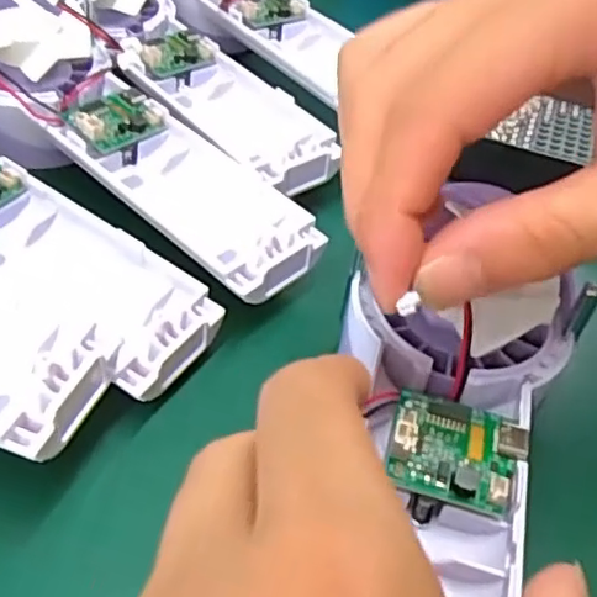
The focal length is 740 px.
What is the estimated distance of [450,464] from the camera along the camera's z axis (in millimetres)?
179

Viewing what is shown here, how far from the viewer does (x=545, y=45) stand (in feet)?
0.480

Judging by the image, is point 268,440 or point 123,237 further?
point 123,237

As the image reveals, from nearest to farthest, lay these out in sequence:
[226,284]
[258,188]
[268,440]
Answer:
[268,440]
[226,284]
[258,188]

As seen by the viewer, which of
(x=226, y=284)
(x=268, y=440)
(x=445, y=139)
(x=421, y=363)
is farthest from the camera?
(x=226, y=284)

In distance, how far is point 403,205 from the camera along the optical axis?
161 mm

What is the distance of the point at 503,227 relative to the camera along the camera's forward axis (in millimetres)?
163

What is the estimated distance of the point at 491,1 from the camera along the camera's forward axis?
0.161 meters

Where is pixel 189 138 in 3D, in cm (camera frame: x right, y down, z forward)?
(-4.1, -6.0, 27.4)

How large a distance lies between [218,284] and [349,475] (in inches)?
4.97

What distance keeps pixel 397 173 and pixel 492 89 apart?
26 millimetres

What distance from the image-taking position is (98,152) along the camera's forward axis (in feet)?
0.849

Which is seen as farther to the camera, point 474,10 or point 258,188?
point 258,188

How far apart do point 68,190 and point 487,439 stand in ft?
0.495

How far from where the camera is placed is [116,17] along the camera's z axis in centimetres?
32.2

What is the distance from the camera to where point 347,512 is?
4.12 inches

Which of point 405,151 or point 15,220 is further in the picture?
point 15,220

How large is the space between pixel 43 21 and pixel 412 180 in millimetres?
199

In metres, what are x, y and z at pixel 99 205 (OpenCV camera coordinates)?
(-0.066, -0.031, 0.241)

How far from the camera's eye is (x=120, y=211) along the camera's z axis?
0.795 feet

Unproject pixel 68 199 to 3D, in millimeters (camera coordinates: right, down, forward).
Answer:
(-75, -32, 238)

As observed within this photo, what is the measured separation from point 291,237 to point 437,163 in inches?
3.49
